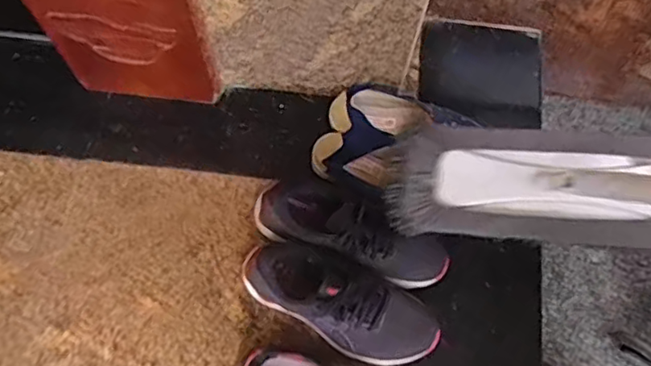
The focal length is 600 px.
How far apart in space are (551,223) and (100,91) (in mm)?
685

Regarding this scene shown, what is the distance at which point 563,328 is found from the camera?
1.08 meters

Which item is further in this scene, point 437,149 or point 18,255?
point 18,255

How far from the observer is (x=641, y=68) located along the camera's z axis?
1106 mm

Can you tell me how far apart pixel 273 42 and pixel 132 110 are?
27.6 centimetres

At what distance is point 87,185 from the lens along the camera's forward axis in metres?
0.90

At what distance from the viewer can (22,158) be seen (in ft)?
2.96

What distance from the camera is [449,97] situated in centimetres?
123.4

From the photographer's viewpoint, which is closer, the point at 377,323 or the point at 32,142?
the point at 377,323

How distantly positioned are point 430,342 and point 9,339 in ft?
1.89

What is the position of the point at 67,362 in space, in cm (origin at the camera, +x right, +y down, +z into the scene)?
(-35.2, 24.5, 81.5)

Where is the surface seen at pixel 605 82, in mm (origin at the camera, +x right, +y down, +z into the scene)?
(543, -194, 1169)

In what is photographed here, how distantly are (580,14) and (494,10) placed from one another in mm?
138

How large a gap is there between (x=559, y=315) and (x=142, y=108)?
0.81 metres

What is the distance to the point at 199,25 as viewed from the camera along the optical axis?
0.79 metres

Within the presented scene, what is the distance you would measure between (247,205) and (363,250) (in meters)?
0.21

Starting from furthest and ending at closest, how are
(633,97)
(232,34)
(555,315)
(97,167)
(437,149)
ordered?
(633,97), (555,315), (97,167), (232,34), (437,149)

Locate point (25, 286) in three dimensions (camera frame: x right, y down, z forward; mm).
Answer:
(-426, 147, 846)

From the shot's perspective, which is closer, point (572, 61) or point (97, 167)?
point (97, 167)

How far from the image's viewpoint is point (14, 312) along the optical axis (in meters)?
0.83

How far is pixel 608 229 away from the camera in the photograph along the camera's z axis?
0.69 m

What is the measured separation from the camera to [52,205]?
0.89 m

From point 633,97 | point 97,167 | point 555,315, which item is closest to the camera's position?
point 97,167
